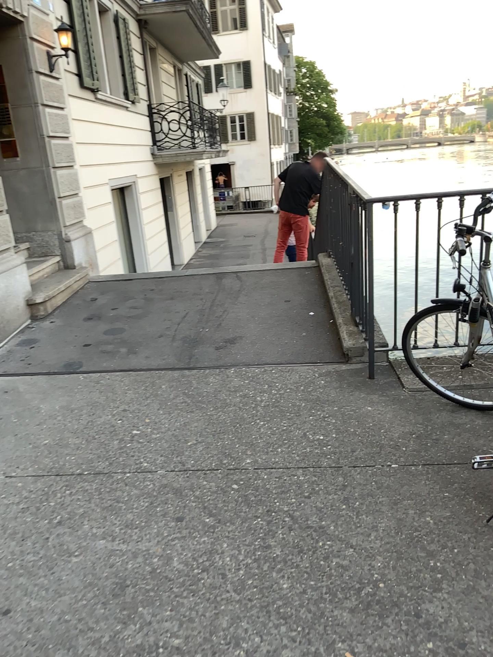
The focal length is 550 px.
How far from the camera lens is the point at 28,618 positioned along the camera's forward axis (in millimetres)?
1794

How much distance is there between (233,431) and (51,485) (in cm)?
94

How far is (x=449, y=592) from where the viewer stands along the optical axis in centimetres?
178

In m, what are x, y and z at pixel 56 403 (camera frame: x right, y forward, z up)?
(-1.19, 3.40, -0.48)

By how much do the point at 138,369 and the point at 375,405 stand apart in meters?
1.68

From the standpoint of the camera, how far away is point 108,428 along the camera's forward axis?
119 inches

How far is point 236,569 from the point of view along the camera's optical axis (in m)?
1.94

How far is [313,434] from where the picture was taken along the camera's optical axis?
285 centimetres

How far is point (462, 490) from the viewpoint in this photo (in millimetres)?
2295

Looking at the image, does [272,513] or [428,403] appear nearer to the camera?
[272,513]

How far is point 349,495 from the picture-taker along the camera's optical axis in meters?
2.32

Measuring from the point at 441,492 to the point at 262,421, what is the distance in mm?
1049

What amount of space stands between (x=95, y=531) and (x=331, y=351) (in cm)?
225

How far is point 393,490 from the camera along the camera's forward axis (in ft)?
7.65

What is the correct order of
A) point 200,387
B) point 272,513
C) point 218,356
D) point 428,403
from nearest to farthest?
point 272,513
point 428,403
point 200,387
point 218,356

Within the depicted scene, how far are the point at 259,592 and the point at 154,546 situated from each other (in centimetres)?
47

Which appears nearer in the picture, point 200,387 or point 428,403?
point 428,403

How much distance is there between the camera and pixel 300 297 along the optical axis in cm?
498

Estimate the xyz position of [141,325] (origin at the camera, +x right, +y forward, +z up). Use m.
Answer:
(-0.90, 4.64, 0.01)

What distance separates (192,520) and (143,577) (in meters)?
0.33

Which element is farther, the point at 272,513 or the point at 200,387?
the point at 200,387

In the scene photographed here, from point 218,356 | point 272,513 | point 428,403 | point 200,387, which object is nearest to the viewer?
point 272,513

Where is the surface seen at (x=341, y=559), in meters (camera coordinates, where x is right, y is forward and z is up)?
(0.34, 1.95, -0.83)
